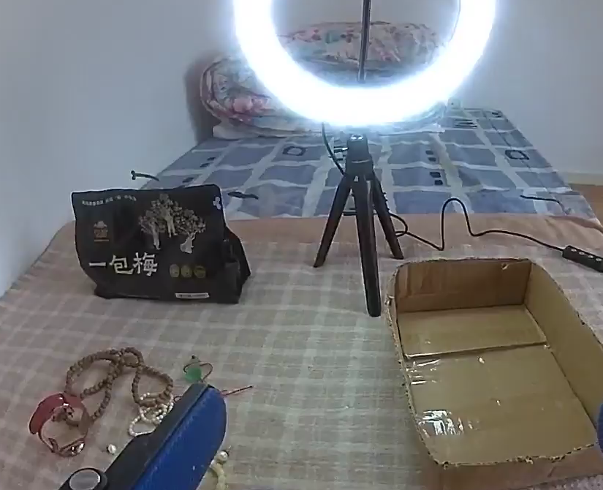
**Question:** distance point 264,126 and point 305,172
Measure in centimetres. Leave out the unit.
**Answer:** 37.5

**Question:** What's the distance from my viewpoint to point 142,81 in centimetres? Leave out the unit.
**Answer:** 103.8

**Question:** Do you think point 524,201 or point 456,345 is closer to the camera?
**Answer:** point 456,345

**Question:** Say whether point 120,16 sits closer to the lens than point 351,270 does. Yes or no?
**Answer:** No

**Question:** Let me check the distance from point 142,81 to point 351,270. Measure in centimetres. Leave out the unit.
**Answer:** 78.7

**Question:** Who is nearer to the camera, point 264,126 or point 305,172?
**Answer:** point 305,172

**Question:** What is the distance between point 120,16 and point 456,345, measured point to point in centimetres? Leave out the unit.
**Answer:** 98.0

